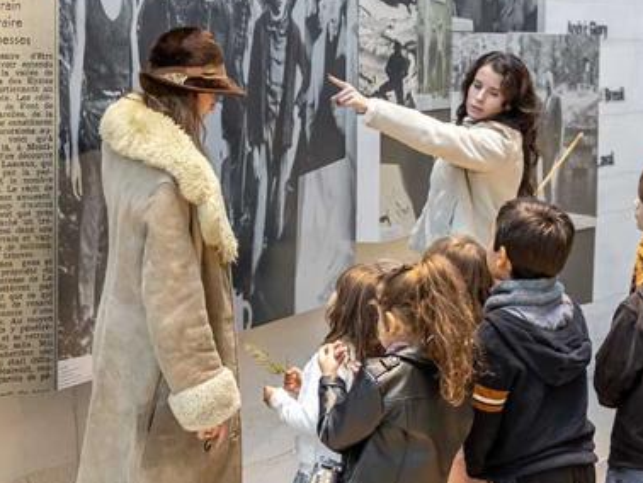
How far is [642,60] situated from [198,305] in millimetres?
4718

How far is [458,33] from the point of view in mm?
6047

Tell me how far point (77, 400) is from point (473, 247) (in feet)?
4.71

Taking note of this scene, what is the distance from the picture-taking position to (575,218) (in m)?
7.02

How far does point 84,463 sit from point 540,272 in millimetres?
1342

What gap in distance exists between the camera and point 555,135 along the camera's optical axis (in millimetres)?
6774

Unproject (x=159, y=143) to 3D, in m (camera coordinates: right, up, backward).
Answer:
(-0.41, 0.25, -3.62)

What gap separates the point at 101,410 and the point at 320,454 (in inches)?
24.0

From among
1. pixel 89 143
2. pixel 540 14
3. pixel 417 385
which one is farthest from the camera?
pixel 540 14

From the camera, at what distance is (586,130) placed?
6.98 m

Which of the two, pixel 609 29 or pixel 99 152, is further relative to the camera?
pixel 609 29

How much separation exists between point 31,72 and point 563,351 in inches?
64.6

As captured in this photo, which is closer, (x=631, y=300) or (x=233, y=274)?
(x=631, y=300)

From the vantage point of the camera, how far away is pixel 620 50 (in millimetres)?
7513

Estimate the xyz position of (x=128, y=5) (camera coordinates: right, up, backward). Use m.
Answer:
(-0.58, 0.71, -4.30)

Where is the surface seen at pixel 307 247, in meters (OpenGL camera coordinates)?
(-0.05, -0.02, -5.25)

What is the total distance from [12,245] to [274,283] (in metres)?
1.34

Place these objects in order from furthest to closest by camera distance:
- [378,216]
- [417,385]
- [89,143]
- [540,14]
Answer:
[540,14] → [378,216] → [89,143] → [417,385]

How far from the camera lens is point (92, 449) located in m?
3.87

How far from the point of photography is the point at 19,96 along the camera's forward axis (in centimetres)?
393

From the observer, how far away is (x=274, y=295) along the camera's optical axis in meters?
5.13

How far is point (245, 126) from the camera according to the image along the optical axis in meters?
4.84
